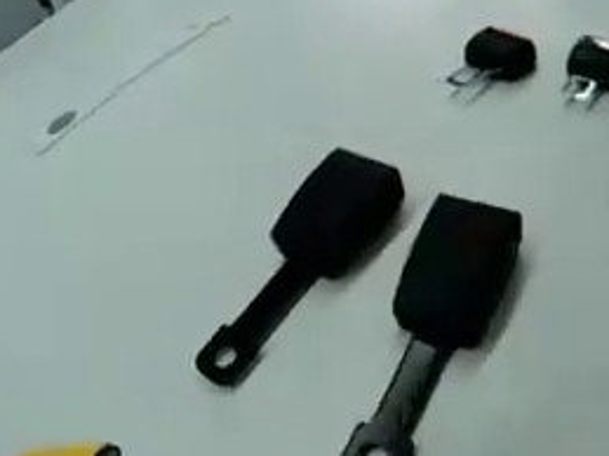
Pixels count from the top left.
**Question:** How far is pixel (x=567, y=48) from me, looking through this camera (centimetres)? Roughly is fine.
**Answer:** Approximately 39 centimetres

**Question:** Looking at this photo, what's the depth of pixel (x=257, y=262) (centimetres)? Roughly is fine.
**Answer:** Approximately 31 centimetres

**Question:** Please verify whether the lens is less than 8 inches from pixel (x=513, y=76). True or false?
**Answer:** False

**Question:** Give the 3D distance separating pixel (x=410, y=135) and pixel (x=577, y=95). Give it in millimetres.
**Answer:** Approximately 143 millimetres

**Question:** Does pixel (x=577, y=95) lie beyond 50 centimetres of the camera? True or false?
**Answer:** False

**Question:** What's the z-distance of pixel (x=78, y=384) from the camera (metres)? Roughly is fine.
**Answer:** Approximately 0.27 metres

